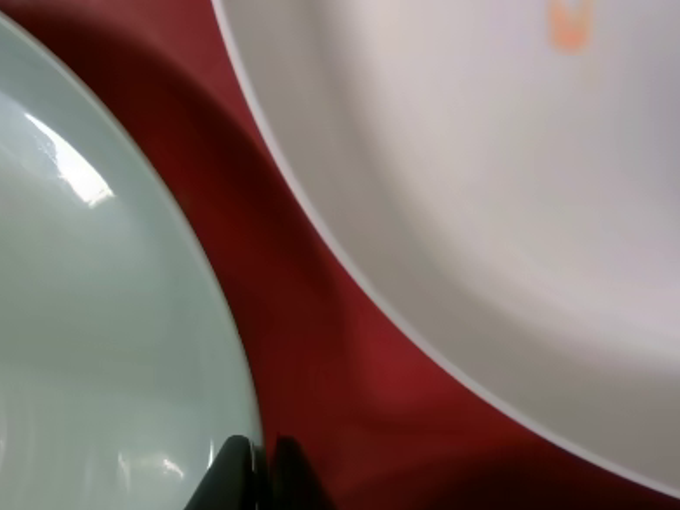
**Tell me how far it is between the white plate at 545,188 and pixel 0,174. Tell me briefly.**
Best guess: 3.9 inches.

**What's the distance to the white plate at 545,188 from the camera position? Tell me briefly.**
Roughly 3.8 inches.

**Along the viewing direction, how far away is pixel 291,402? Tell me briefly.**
4.3 inches or so.

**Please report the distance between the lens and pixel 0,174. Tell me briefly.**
About 4.0 inches from the camera.

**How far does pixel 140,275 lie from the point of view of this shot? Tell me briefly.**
Estimated at 4.0 inches.

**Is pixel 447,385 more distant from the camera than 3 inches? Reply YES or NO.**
YES

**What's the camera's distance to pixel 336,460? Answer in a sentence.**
The depth is 4.4 inches.

